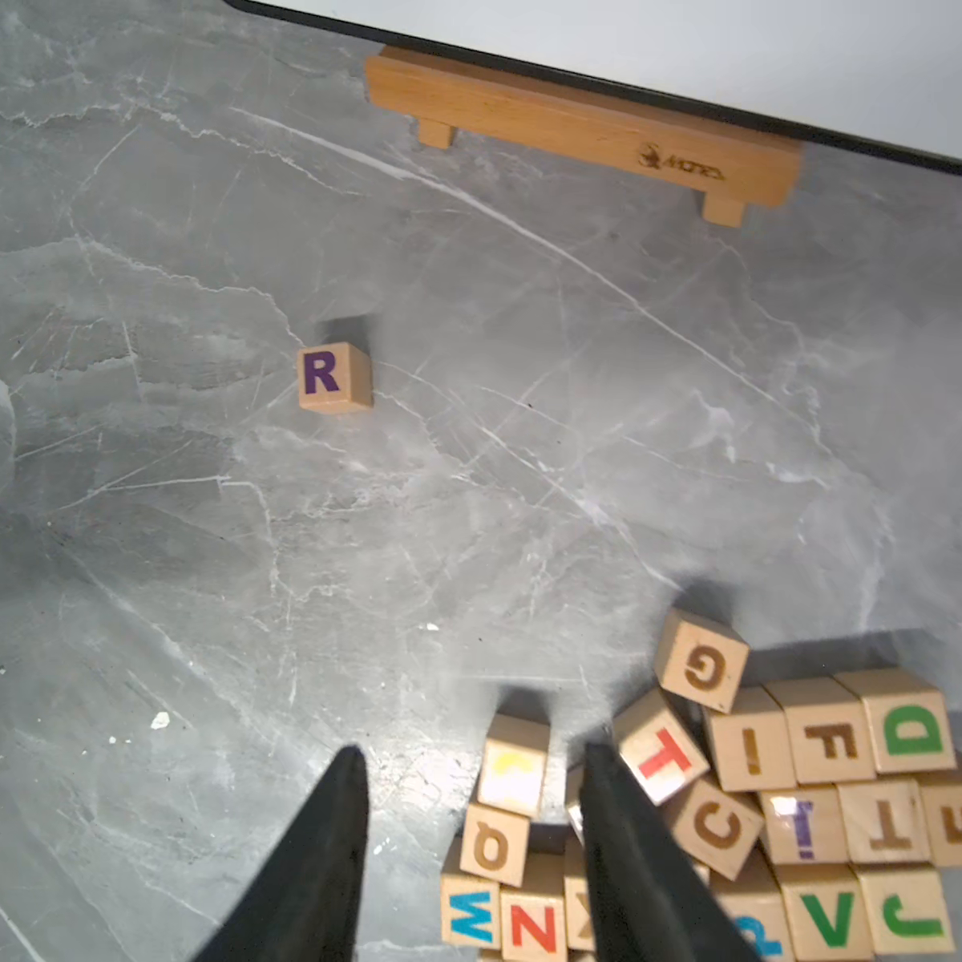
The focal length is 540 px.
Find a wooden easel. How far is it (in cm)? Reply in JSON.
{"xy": [741, 165], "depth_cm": 21.3}
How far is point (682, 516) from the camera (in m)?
0.27
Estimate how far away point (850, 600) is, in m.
0.25
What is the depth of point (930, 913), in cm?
21.4
